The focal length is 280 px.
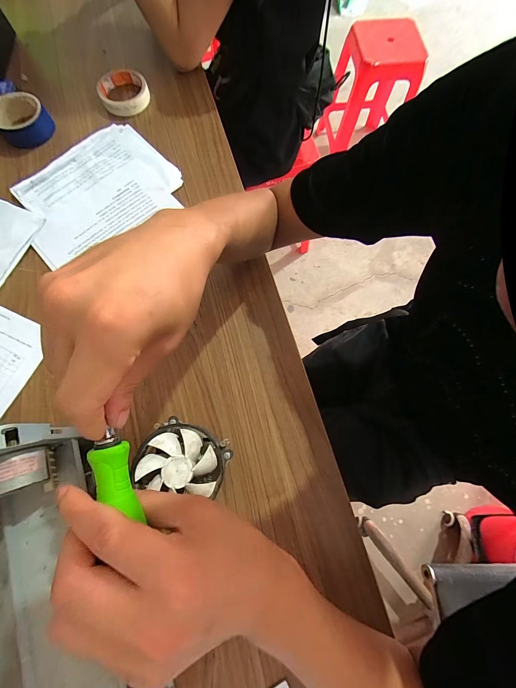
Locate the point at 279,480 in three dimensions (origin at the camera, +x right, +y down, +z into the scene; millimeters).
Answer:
(27, 170, 343)

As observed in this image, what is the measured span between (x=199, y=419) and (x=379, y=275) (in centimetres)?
113.2

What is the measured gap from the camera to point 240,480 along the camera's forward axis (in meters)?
0.34

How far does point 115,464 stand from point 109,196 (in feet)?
1.46

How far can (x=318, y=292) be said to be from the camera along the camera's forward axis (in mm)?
1201

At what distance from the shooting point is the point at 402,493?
0.43m

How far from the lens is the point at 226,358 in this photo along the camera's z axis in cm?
38.8

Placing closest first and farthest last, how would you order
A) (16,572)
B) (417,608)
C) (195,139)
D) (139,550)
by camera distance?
(139,550)
(16,572)
(195,139)
(417,608)

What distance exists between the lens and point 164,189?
454 millimetres

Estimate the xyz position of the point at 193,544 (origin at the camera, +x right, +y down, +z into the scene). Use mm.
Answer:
(-36, 110, 152)

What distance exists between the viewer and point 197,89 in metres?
0.52

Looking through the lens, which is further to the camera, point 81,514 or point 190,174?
point 190,174

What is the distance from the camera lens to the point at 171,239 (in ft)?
0.55

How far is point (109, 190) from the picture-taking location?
44.5 centimetres

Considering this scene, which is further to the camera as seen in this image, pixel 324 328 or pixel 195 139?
pixel 324 328

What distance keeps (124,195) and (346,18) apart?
242.7cm

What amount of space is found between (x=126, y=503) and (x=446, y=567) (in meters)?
0.63

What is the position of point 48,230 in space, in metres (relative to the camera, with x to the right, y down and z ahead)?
(-0.321, -0.174, 0.422)

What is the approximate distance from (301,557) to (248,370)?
0.753 feet

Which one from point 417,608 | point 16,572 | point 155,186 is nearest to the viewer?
point 16,572

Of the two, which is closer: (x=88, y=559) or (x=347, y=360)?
(x=88, y=559)

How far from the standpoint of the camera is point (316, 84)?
0.65 metres

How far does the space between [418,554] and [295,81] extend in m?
1.39
